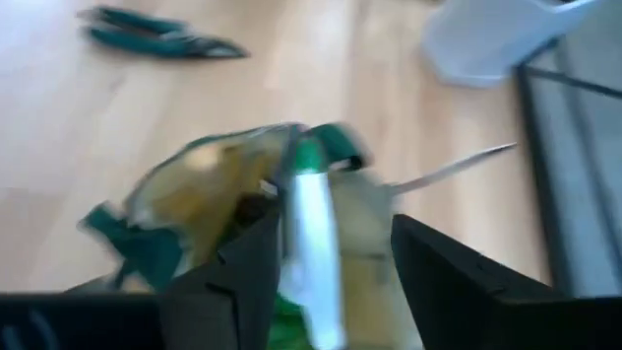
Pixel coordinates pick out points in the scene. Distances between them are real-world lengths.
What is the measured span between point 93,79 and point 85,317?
36.9cm

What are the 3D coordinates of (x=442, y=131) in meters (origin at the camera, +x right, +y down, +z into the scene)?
(0.159, -0.053, 0.386)

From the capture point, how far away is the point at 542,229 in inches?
14.12

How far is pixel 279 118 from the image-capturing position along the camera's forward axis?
13.69 inches

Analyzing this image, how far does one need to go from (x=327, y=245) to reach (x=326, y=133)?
6.2 centimetres

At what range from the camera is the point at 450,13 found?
365 mm

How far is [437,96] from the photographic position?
407 mm

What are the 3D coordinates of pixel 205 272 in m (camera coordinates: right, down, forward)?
(-0.021, 0.020, 0.065)

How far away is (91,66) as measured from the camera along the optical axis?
32.7cm

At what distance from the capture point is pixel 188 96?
1.104ft

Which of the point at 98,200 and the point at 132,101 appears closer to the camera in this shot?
the point at 98,200

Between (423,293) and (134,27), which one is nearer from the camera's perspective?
(423,293)

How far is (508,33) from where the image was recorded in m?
0.330

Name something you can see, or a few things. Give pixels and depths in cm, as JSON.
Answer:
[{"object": "spray bottle", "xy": [311, 244], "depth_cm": 13.6}]

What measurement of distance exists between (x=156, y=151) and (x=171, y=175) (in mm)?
168

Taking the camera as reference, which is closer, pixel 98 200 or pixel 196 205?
pixel 196 205

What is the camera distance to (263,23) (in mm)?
398

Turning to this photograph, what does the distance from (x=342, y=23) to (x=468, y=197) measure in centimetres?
27.4
